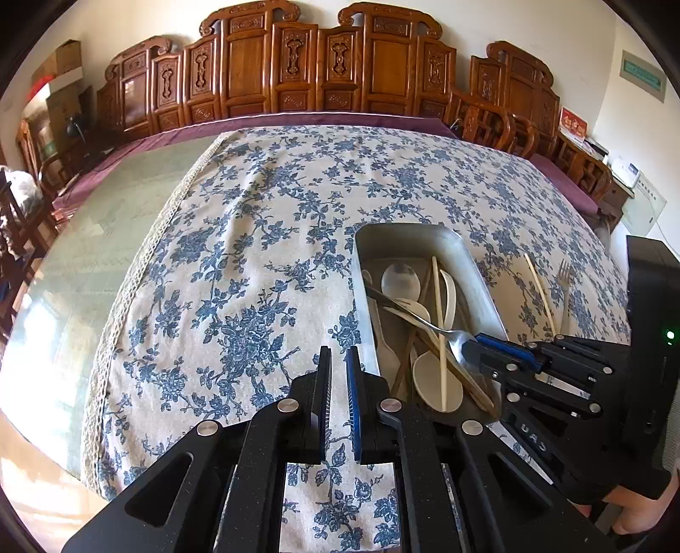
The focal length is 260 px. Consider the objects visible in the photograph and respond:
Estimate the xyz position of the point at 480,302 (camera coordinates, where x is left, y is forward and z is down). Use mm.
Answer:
(-138, 229, 12)

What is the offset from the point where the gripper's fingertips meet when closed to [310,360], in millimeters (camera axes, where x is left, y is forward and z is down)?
(26, 96, 29)

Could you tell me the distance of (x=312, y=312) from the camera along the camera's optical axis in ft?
0.845

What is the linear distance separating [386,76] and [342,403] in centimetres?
136.5

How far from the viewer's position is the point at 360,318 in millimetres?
229

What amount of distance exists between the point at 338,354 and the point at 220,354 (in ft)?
0.368

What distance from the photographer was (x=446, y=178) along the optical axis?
455 millimetres

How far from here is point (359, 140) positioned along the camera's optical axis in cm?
53.5

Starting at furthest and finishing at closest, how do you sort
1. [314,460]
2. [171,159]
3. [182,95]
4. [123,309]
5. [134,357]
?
[182,95] > [171,159] > [123,309] > [134,357] > [314,460]

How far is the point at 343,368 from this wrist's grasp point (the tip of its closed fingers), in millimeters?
101

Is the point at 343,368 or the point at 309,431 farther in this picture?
the point at 343,368

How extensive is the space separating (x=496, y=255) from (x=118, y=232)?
0.610 meters

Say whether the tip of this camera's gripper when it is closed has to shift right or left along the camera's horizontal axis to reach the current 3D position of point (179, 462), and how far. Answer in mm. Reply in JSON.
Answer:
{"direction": "left", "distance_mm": 42}

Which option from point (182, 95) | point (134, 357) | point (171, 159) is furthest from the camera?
point (182, 95)

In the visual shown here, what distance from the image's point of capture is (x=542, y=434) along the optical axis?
0.080 metres

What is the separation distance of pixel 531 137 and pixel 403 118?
616 millimetres

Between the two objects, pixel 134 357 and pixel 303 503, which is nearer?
pixel 303 503

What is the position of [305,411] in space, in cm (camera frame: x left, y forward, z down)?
(1.1, 7.8, 4.0)

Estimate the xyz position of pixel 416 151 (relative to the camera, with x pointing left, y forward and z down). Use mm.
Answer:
(-176, 523, -316)

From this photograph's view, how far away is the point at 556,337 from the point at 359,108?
130.0 centimetres

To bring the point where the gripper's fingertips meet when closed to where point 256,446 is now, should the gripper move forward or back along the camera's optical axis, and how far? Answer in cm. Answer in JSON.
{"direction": "back", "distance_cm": 7.4}

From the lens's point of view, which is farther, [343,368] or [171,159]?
[171,159]

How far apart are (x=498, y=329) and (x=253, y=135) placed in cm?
65.1

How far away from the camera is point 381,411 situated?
7.4cm

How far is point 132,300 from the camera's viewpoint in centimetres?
24.9

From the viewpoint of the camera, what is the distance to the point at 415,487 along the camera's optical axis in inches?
1.73

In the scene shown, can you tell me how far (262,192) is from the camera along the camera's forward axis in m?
0.381
